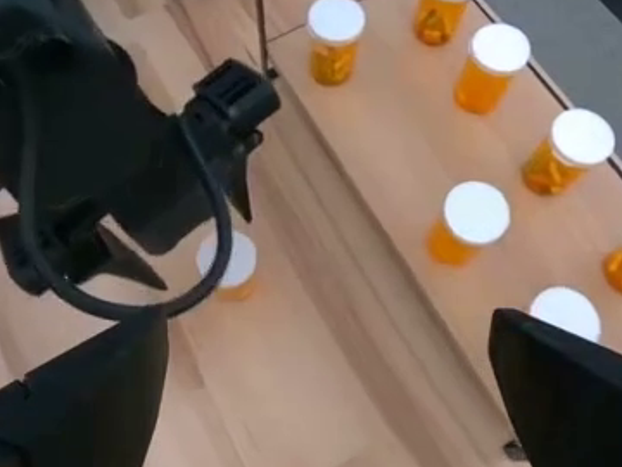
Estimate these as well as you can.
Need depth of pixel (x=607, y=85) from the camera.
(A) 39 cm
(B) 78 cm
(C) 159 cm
C
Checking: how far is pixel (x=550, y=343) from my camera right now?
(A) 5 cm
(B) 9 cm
B
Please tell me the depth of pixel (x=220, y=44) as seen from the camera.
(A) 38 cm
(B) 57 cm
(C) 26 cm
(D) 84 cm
B
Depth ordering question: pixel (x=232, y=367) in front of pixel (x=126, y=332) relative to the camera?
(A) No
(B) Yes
A
